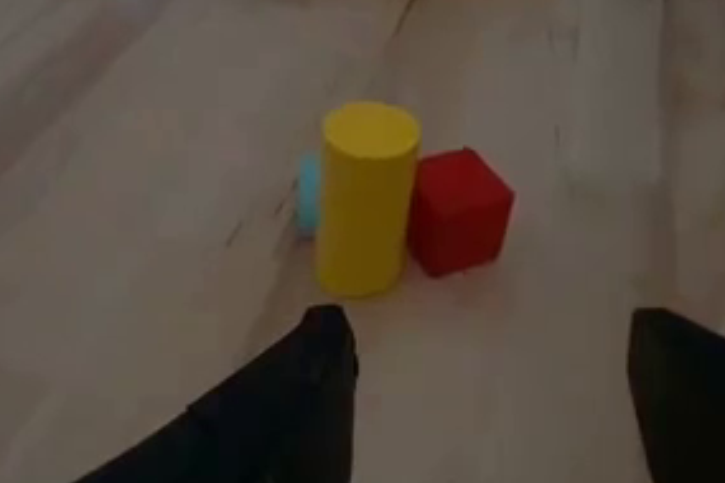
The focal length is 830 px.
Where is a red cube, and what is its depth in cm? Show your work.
Pixel: (461, 212)
Opposite edges: (460, 151), (460, 270)
Size in pixels = 270 - 151 = 119 px
Real size ≈ 4.1 cm
Distance = focal length * real size / size in pixels = 830 * 4.1 / 119 = 28.6 cm
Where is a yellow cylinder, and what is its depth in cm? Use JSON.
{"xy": [367, 194], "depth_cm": 24.4}
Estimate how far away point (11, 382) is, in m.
0.234
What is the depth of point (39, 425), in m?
0.225
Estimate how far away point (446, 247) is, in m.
0.275
